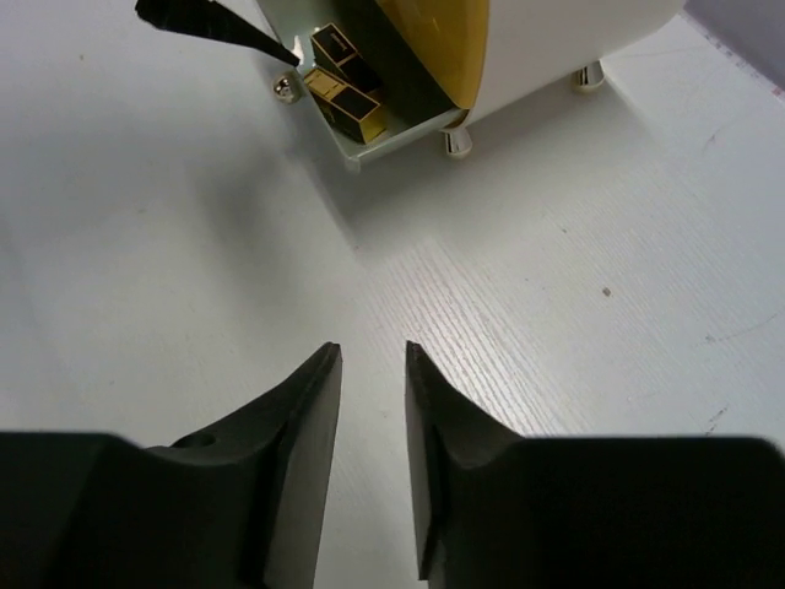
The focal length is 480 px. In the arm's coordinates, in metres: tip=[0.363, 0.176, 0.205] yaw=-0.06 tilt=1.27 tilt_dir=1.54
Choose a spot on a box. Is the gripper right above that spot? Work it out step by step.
Box: pixel (350, 111)
Where the gripper would land: (401, 429)
Offset right in the image ~ -0.033 m
Offset up in the image ~ 0.207 m
Image right, in the arm's axes = (cos(yaw), sin(yaw)) = (cos(-0.06), sin(-0.06)) = (0.998, -0.060)
Image up, in the arm's axes = (-sin(yaw), cos(yaw)) = (0.060, 0.998)
Move = offset right * image right + offset up * image up = -0.033 * (0.998, -0.060) + 0.207 * (0.060, 0.998) = (-0.021, 0.209) m
New position = tip + move = (0.363, 0.176) + (-0.021, 0.209) = (0.342, 0.385) m
Length of the move = sqrt((-0.021)**2 + 0.209**2) = 0.210 m
Lined up (within 0.02 m)? 0.210 >= 0.02, so no
